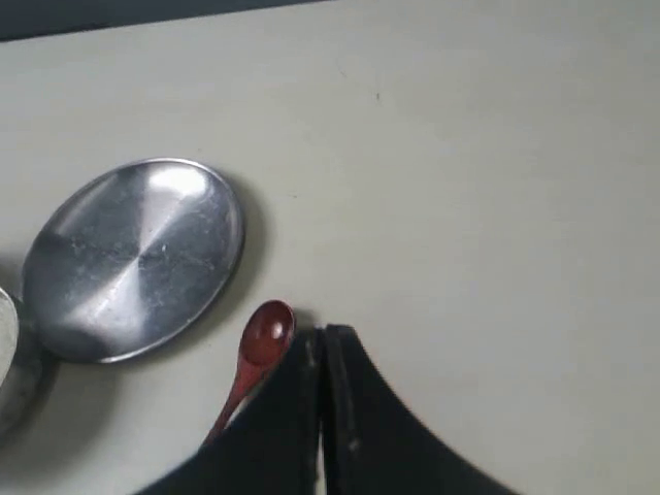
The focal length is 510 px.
Work out how far the surface at column 57, row 84 is from the camera's viewpoint. Report lengths in centimetres. Round it. Tell me briefly. -> Depth: 62 cm.
Find the depth of the surface at column 90, row 336. Report lengths in centimetres. Round it. Answer in a sentence. -> The camera is 41 cm from the surface at column 90, row 336.
Need depth of the surface at column 434, row 195 from the camera. Report lengths in centimetres. Round it. Answer in a sentence. -> The surface at column 434, row 195 sits about 43 cm away.
Given the surface at column 333, row 174 and the surface at column 512, row 239, return the one closer to the camera. Answer in a sentence. -> Pretty sure it's the surface at column 512, row 239.
Given the surface at column 574, row 255 and the surface at column 274, row 50, return the one closer to the camera. Answer in a sentence. -> That would be the surface at column 574, row 255.
Measure how far the surface at column 90, row 336 and the surface at column 57, row 84 are from each other. Report lengths in centimetres. Round it. Tell me briefly. -> 37 cm or so.
